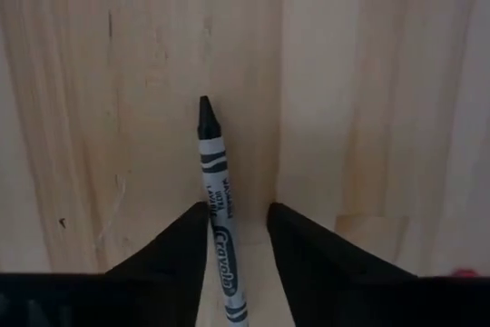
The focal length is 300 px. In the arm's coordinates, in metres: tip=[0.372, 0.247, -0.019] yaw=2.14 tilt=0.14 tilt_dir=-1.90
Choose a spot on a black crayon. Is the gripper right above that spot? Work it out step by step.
Black crayon: pixel (213, 173)
Where the gripper would land: (243, 217)
Gap right in the image ≈ -0.008 m
Gap up in the image ≈ 0.024 m
Image right, in the arm's axes = (cos(yaw), sin(yaw)) = (cos(2.14), sin(2.14)) = (-0.539, 0.842)
Image up, in the arm's axes = (-sin(yaw), cos(yaw)) = (-0.842, -0.539)
Move = gap right × image right + gap up × image up = -0.008 × (-0.539, 0.842) + 0.024 × (-0.842, -0.539) = (-0.016, -0.020) m
New position = tip + move = (0.372, 0.247) + (-0.016, -0.020) = (0.356, 0.227) m
Distance to move = √((-0.016)² + (-0.020)²) = 0.026 m
Lined up (within 0.02 m)? 0.026 ≥ 0.02, so no
